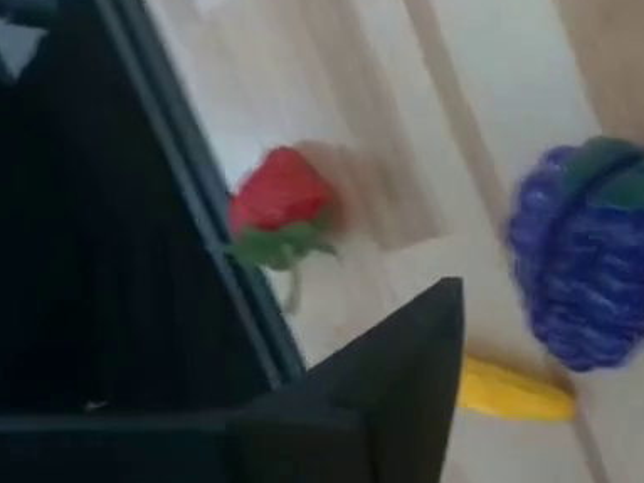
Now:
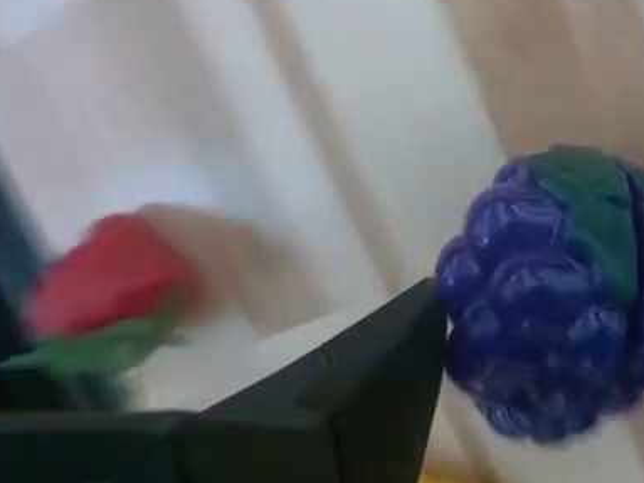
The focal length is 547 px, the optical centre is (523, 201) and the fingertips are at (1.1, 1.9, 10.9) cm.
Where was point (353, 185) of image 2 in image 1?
[468, 132]
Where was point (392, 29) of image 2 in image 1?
[509, 8]
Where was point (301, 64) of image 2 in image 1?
[435, 34]
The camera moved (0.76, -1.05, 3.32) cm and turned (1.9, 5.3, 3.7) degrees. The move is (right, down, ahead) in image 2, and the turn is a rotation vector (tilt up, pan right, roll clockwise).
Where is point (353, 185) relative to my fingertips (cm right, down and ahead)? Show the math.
In image 1: (468, 132)
Lens distortion: small
With the camera's turn undone = (468, 132) rotated by (-1.9, -5.3, -3.7) degrees = (413, 155)
Shift in x = 413 − 353 = 60 px
Pixels from centre = 413 − 523 = -110 px
Depth = (focal length × move right − pixels from centre × move ahead) ÷ shift = (547 × 0.76 − (-110) × 3.32) ÷ 60 = (415.72 − (-365.2)) ÷ 60 = 780.92 ÷ 60 = 13.0 cm
Right of the camera = (x − centre x) × depth ÷ focal length = (353 − 523) × 13.0 ÷ 547 = -4.0 cm
Down from the camera = (y − centre y) × depth ÷ focal length = (185 − 201) × 13.0 ÷ 547 = -0.4 cm
Offset = (right, down, depth) − fingertips = (-4.0, -0.4, 13.0) − (1.1, 1.9, 10.9) = (-5.1, -2.3, 2.1) cm
Between the fingers? no
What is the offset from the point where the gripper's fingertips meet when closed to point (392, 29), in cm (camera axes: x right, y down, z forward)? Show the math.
In image 1: (509, 8)
Lens distortion: small
With the camera's turn undone = (509, 8) rotated by (-1.9, -5.3, -3.7) degrees = (447, 30)
Shift in x = 447 − 392 = 55 px
Pixels from centre = 447 − 523 = -76 px
Depth = (focal length × move right − pixels from centre × move ahead) ÷ shift = (547 × 0.76 − (-76) × 3.32) ÷ 55 = (415.72 − (-252.32)) ÷ 55 = 668.04 ÷ 55 = 12.1 cm
Right of the camera = (x − centre x) × depth ÷ focal length = (392 − 523) × 12.1 ÷ 547 = -2.9 cm
Down from the camera = (y − centre y) × depth ÷ focal length = (29 − 201) × 12.1 ÷ 547 = -3.8 cm
Offset = (right, down, depth) − fingertips = (-2.9, -3.8, 12.1) − (1.1, 1.9, 10.9) = (-4.0, -5.7, 1.2) cm
Between the fingers? no
